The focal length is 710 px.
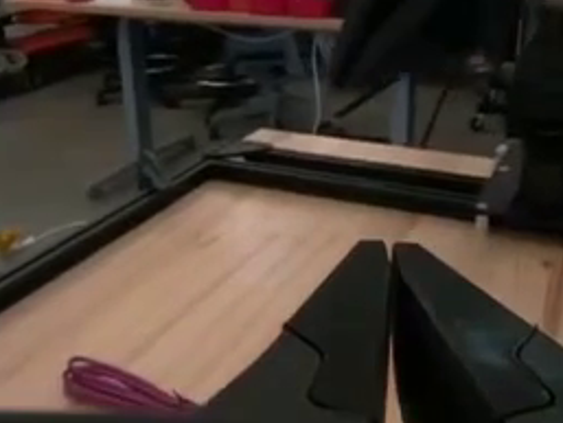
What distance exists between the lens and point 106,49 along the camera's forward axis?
483.5 cm

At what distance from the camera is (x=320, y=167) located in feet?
2.703

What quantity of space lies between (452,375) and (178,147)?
3.536 m

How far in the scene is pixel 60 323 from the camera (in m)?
0.576

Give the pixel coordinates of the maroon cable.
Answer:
(130,389)

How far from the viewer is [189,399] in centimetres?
48.4

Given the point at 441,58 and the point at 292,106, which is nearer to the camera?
the point at 441,58

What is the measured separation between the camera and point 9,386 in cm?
50.2

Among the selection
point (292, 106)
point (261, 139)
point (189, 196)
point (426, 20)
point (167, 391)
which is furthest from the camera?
point (292, 106)

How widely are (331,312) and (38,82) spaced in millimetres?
5046

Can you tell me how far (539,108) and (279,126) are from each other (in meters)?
3.155

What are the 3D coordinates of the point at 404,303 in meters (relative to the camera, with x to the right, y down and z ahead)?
(0.016, 0.012, 0.094)

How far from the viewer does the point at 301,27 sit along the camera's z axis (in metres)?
2.256

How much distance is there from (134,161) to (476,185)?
110.36 inches

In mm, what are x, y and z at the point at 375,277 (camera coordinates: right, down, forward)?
(12, 8, 91)

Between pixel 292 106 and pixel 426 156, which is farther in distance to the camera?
pixel 292 106

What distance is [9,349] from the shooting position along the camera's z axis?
543 mm

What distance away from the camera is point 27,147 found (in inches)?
149.69
